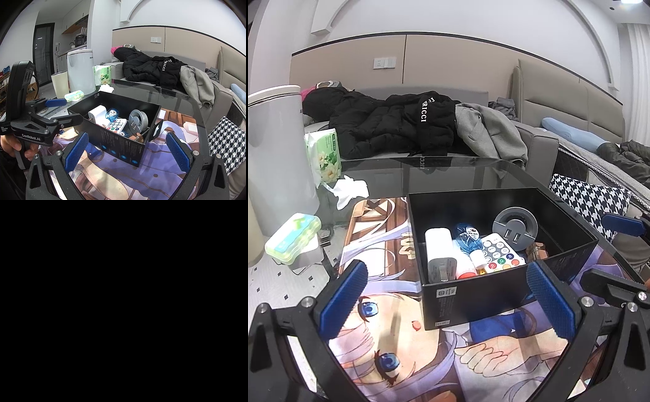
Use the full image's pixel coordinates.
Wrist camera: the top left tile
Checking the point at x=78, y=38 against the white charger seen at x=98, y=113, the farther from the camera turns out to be the point at x=78, y=38.
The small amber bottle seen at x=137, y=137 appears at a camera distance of 18.3 cm.
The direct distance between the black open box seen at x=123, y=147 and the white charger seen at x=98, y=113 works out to 12.2 cm.
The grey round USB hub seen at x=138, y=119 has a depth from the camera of 20.9 cm.
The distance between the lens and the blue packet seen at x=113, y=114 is 23.1 cm.
